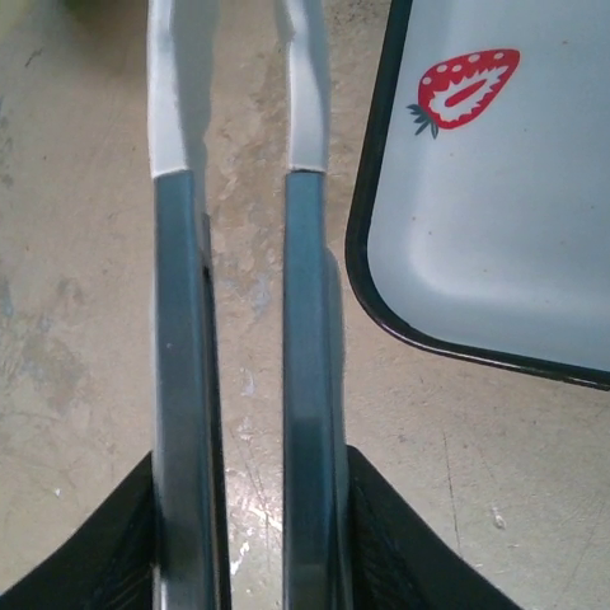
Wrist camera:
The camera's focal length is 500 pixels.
**Judged from the camera's view, is the sentence 'the printed strawberry at (x=458, y=88) is not on the gripper's right' false or true?**
false

**If I poke the printed strawberry at (x=458, y=88) on its left side, will it slide toward the centre of the photo?**
no

**If this photo were cut into a left photo and a right photo, which one, left or right, would the strawberry-printed tray at (x=501, y=238) mostly fit into?**
right

